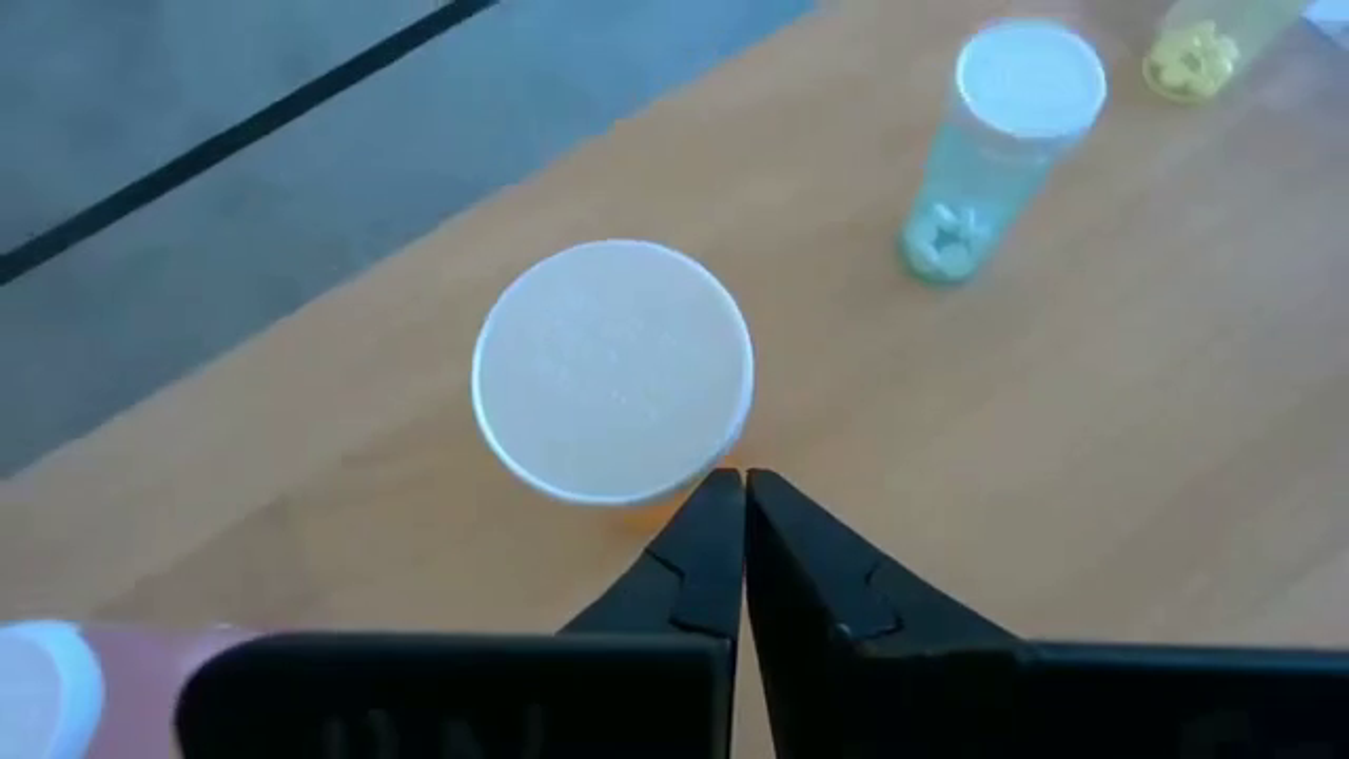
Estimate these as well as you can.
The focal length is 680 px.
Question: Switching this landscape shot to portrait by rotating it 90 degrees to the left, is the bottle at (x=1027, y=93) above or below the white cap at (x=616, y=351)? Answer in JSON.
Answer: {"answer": "above"}

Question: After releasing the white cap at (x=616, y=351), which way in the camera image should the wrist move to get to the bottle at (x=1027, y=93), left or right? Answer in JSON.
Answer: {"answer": "right"}

